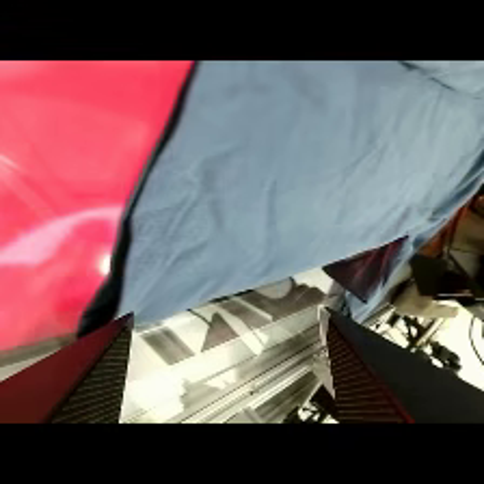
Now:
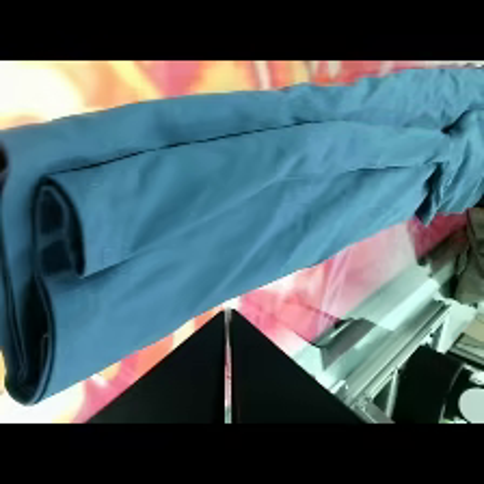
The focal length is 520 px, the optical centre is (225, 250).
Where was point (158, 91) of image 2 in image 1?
out of view
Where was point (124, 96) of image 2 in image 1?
out of view
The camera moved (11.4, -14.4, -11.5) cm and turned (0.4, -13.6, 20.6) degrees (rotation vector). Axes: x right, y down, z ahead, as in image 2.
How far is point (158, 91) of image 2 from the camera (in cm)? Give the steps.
Same point in image 1: out of view, so can't triangulate
Depth by eye ≈ 28.8 cm
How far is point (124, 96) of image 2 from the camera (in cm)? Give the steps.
Same point in image 1: out of view, so can't triangulate
Depth by eye ≈ 27.1 cm
